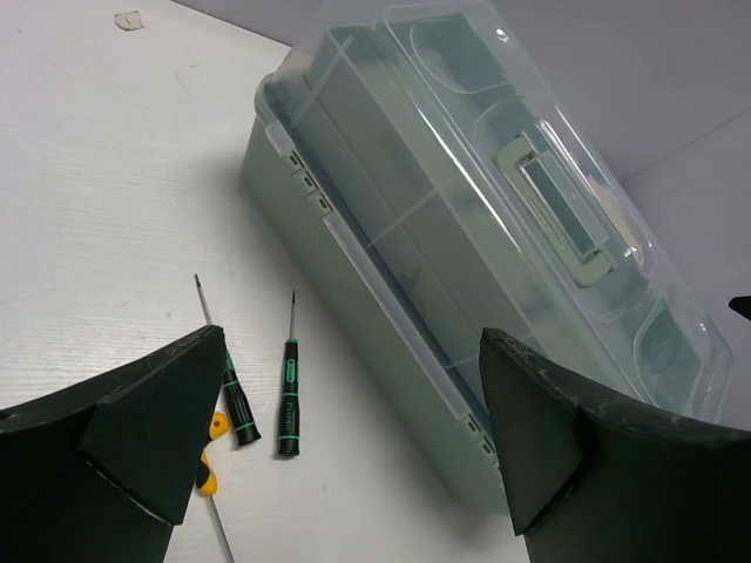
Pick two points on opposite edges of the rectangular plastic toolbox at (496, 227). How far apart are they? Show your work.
Actual size ≈ 26.5 cm
Endpoints: (344, 329), (600, 158)
Apparent size = √((600 − 344)² + (329 − 158)²) = 308 px
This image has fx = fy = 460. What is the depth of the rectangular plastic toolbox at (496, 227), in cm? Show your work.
Depth = focal length × actual size ÷ apparent size = 460 × 26.5 ÷ 308 = 39.6 cm
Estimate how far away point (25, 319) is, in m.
0.318
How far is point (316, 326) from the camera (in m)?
0.432
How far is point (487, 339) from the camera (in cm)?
13.5
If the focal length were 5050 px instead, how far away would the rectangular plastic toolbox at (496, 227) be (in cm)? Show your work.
Depth = focal length × actual size ÷ apparent size = 5050 × 26.5 ÷ 308 = 434.5 cm
